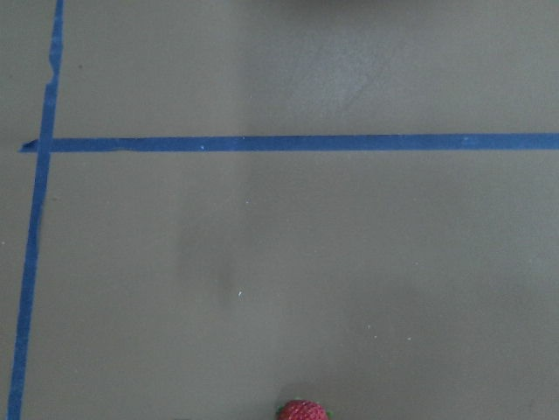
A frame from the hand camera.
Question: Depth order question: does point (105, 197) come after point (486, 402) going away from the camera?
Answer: yes

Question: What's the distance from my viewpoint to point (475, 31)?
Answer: 25.2 cm

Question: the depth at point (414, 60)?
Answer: 25.4 cm

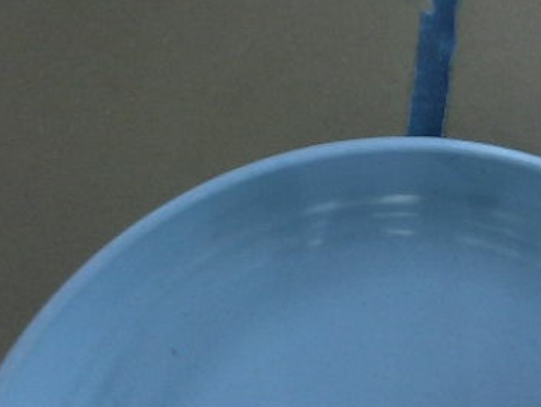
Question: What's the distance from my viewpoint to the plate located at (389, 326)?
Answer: 17.0 cm

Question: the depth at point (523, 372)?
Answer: 16.6 cm

